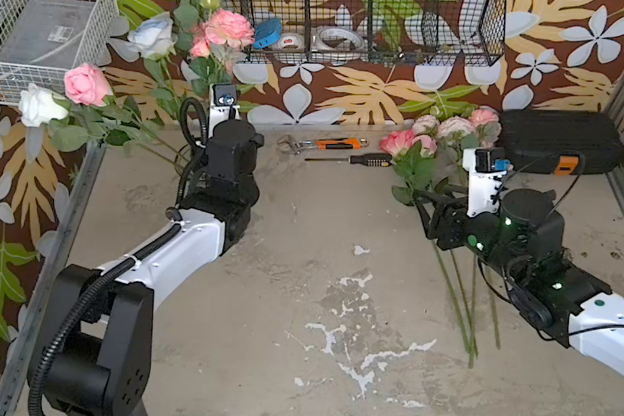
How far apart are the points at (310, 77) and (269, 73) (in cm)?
9.1
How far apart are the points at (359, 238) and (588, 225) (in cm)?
46.4
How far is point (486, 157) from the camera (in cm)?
68.2
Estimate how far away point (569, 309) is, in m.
0.576
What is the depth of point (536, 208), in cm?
61.0
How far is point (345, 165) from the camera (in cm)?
116.5
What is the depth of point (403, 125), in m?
1.272
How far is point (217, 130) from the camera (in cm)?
70.0
